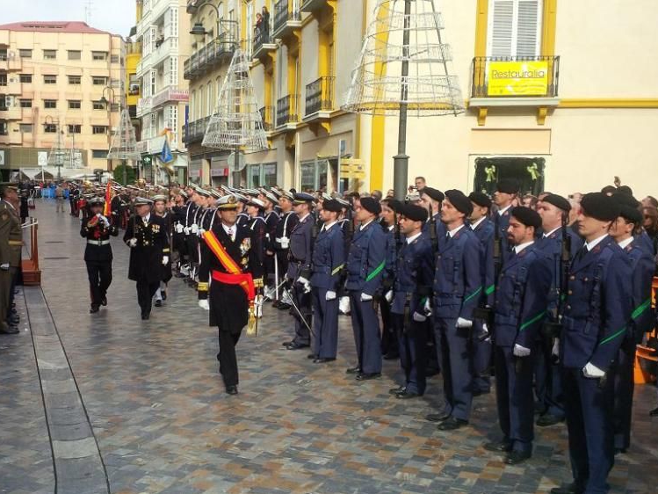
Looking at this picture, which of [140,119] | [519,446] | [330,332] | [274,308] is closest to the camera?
[519,446]

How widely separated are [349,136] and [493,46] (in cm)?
456

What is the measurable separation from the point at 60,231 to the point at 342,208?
2660 centimetres

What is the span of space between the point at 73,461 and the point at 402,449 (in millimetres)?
2603

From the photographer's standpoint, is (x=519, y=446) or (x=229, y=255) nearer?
(x=519, y=446)

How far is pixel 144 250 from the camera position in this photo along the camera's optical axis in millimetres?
13032

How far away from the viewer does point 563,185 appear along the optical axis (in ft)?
69.5

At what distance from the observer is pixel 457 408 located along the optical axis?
7.22 m

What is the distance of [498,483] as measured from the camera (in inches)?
233

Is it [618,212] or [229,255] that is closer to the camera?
[618,212]

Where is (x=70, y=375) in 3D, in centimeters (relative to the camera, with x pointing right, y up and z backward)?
(-285, -142, -883)

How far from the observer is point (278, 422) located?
7.24m

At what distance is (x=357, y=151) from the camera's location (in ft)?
71.7

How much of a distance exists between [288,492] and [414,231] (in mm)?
3650

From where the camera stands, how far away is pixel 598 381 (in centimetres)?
538

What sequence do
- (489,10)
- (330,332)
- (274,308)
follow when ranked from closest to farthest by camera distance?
1. (330,332)
2. (274,308)
3. (489,10)

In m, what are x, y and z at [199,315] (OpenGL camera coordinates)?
(-2.12, -1.12, -13.19)

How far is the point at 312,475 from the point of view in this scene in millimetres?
5956

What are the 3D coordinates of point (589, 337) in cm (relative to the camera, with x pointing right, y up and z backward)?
(172, -60, -545)

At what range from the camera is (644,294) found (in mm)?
5438

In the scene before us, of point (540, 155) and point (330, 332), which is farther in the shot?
point (540, 155)

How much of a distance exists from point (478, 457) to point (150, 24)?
5938 centimetres

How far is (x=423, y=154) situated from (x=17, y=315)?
12.1m
